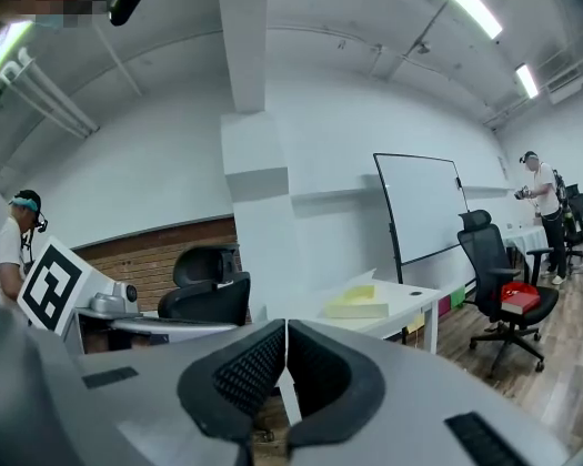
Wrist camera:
Pixel [319, 261] appears at a camera distance of 4 feet.
The real-world distance between pixel [319, 261] and pixel [331, 148] is approximately 3 feet.
The photo places pixel [331, 148] at a depth of 4 feet.
